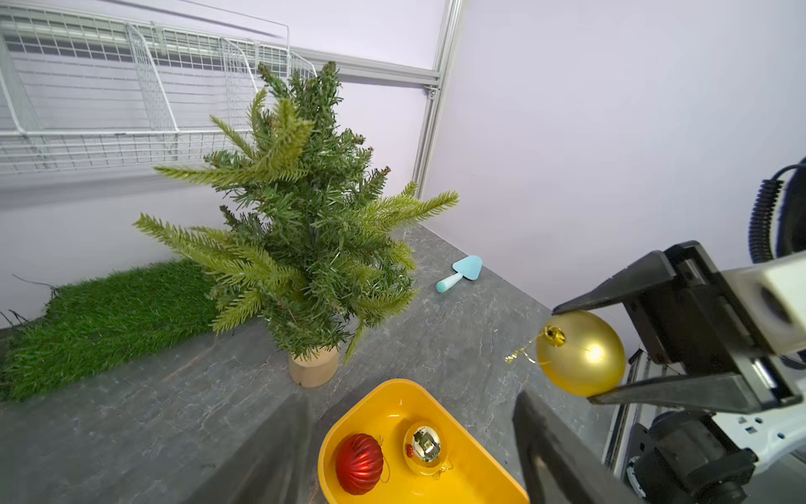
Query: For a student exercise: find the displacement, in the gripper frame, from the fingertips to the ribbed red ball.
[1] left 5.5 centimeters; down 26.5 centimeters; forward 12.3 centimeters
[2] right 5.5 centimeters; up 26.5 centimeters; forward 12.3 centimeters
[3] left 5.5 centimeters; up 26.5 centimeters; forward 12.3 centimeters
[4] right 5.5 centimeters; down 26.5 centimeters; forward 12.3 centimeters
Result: 1
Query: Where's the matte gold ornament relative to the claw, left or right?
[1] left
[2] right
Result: 2
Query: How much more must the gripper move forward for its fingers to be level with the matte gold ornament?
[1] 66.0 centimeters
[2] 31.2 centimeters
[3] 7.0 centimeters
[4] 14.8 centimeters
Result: 3
